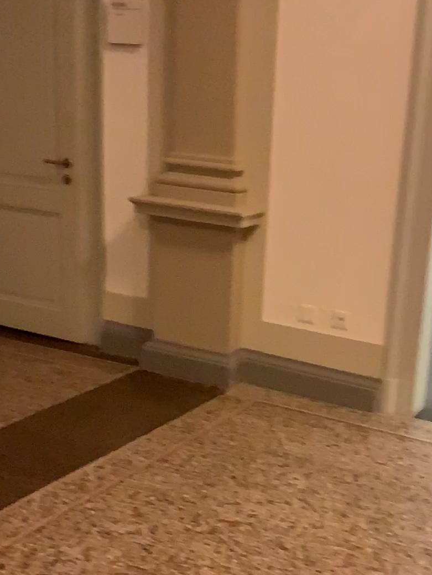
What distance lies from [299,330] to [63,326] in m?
1.43

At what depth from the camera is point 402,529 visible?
2.99 m

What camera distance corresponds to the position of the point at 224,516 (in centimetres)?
303

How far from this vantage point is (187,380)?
4425mm

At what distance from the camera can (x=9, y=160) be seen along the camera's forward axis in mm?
4998

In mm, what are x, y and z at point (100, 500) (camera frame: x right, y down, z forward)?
(-412, 757, 3122)

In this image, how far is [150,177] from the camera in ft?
14.7

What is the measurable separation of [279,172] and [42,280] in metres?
1.58

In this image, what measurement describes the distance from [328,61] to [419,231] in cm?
85

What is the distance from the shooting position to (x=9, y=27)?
4.85 meters

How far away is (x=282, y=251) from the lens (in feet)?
14.1

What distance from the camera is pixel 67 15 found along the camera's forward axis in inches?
183

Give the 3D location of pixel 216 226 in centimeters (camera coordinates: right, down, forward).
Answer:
(0, -29, 428)

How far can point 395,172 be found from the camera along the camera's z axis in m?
3.91

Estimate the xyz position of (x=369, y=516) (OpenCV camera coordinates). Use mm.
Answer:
(548, 817, 3072)
